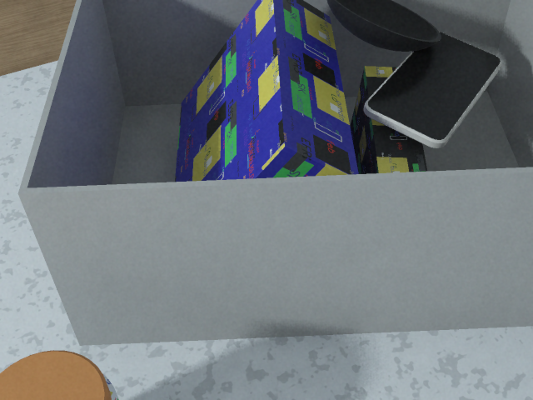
distance between the phone located at (433, 90) and the bowl located at (387, 19): 4.3 inches
the phone located at (433, 90)/the point at (216, 47) farther from lens: The point at (216, 47)
the bowl located at (387, 19) depth: 24.7 inches
the point at (510, 232) ↔ the point at (428, 178) distance: 3.3 inches
the point at (495, 247) depth estimate: 18.5 inches
estimated depth of the point at (428, 178): 16.5 inches
point-to-point distance the point at (433, 128)–the point at (107, 202): 9.9 inches
camera-to-point at (510, 232) distance: 18.1 inches
